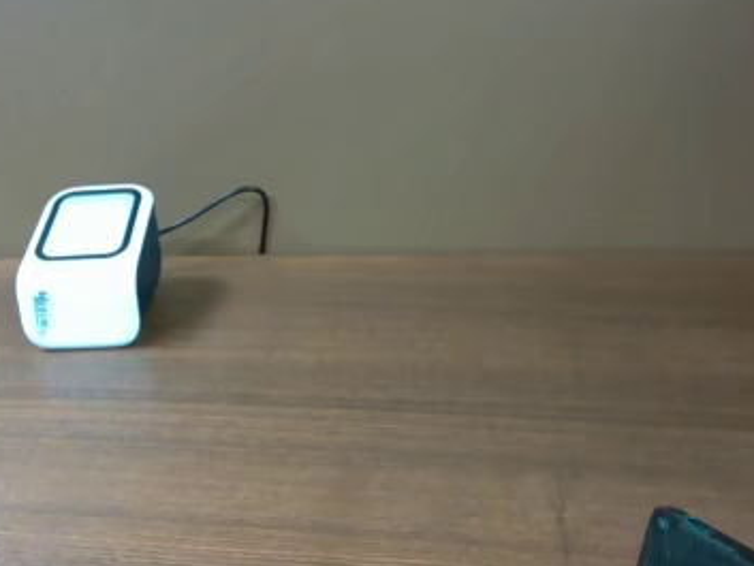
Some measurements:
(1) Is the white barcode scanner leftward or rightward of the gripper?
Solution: Left
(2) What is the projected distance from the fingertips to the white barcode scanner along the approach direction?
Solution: 0.382 m
